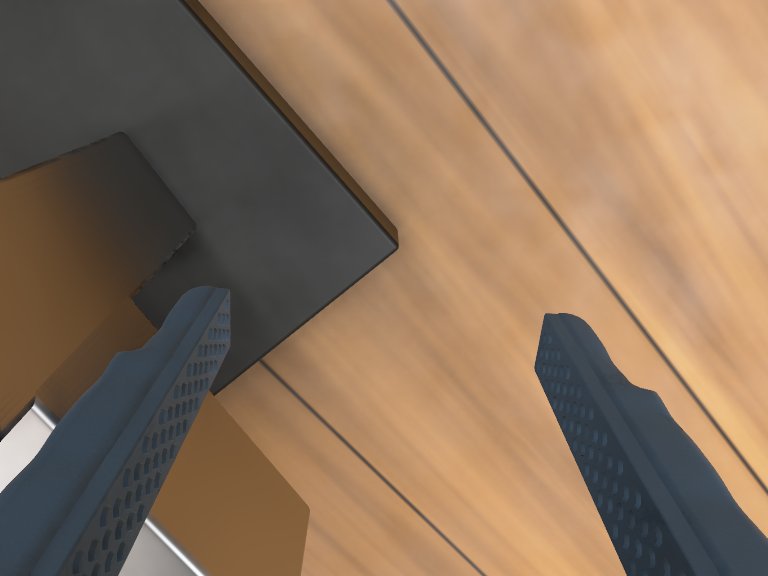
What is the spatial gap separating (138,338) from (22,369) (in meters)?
0.038

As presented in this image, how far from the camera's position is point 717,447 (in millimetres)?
284

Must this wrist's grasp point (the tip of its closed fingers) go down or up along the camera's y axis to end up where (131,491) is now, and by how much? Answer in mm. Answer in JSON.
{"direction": "down", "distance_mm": 21}

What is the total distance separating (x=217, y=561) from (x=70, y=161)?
0.110 metres

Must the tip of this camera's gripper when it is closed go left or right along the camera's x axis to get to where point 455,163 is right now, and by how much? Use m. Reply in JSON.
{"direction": "right", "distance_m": 0.026}

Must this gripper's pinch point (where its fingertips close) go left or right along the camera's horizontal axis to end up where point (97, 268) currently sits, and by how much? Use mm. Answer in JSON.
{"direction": "left", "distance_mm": 71}

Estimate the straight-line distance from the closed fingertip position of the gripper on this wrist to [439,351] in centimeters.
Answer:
10.2

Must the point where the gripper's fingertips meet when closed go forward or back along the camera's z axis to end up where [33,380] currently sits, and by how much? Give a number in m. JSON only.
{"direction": "back", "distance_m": 0.048}

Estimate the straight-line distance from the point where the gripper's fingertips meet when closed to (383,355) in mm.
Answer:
100

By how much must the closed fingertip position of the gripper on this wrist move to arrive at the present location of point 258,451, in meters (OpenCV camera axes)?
(-0.036, 0.035, 0.011)

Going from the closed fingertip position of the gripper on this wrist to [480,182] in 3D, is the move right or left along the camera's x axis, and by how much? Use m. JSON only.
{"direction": "right", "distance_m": 0.036}

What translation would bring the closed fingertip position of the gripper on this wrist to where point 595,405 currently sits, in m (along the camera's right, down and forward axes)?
(0.041, 0.012, -0.042)

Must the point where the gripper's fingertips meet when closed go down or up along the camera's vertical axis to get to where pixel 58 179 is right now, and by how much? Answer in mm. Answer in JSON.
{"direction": "up", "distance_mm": 38}

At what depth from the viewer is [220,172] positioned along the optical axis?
0.217 metres

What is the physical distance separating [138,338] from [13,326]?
1.42 inches

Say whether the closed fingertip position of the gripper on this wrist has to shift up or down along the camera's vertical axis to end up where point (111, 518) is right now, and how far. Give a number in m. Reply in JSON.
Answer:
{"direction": "down", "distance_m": 0.022}

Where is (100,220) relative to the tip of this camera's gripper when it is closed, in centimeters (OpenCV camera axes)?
(-7.5, -2.9, 0.1)

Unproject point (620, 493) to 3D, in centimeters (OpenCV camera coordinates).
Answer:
(4.0, 3.5, 10.9)

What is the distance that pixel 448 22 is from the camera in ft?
0.717

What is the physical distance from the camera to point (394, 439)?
11.10 inches
